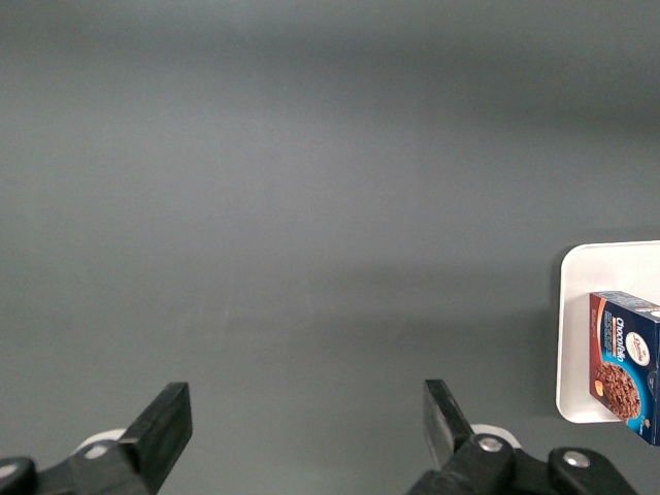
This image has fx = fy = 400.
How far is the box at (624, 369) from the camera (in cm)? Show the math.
True size ≈ 16.1 cm
Edges: (624, 293), (624, 421)
Size in pixels = 421 − 293 = 128 px
Distance = focal length × true size / size in pixels = 400 × 16.1 / 128 = 50.3 cm
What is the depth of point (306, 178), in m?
0.538
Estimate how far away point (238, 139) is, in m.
0.530
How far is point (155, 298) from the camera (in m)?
0.564
